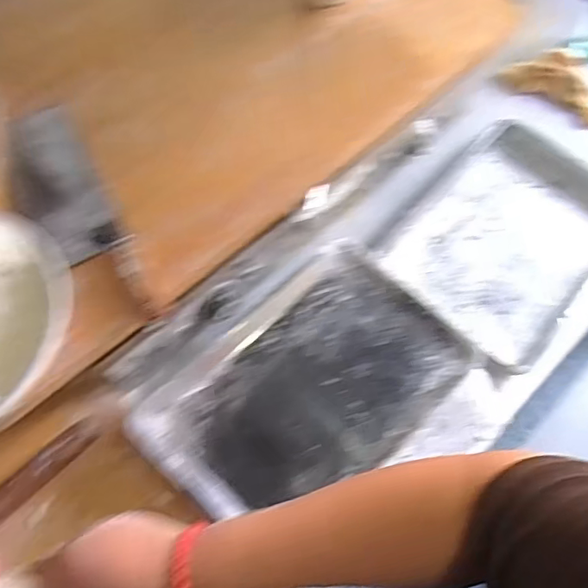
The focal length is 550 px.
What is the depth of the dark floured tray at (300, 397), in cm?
63.0
